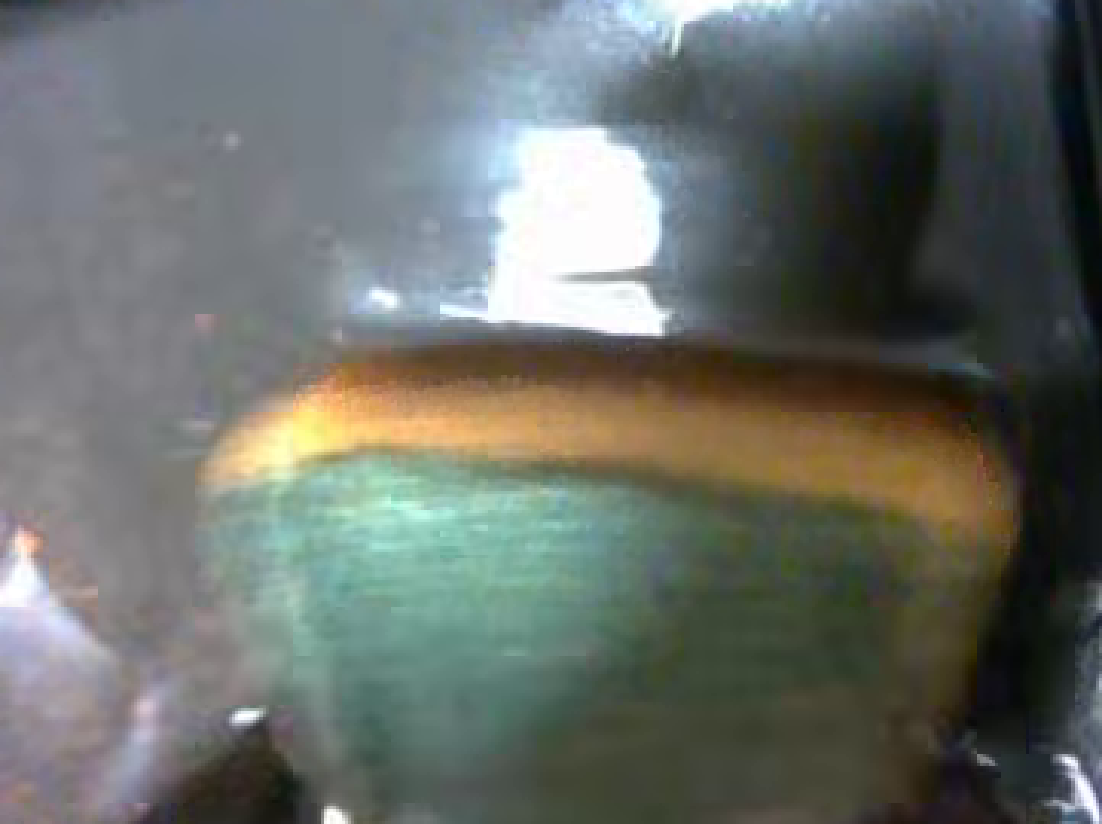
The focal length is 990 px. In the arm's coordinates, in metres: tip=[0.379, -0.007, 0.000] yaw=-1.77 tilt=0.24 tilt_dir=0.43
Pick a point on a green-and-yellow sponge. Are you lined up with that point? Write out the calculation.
Green-and-yellow sponge: pixel (618, 587)
Going straight down, the gripper lands at: (575, 734)
Offset right in the picture ≈ 0.006 m
Offset up in the picture ≈ 0.026 m
Picture right, in the arm's axes = (cos(yaw), sin(yaw)) = (cos(-1.77), sin(-1.77)) = (-0.198, -0.980)
Picture up, in the arm's axes = (-sin(yaw), cos(yaw)) = (0.980, -0.198)
Move = offset right × picture right + offset up × picture up = 0.006 × (-0.198, -0.980) + 0.026 × (0.980, -0.198) = (0.024, -0.011) m
Goal = tip + move = (0.379, -0.007) + (0.024, -0.011) = (0.403, -0.018) m
Distance to move = √(0.024² + (-0.011)²) = 0.026 m
Lined up (within 0.02 m)? 0.026 ≥ 0.02, so no
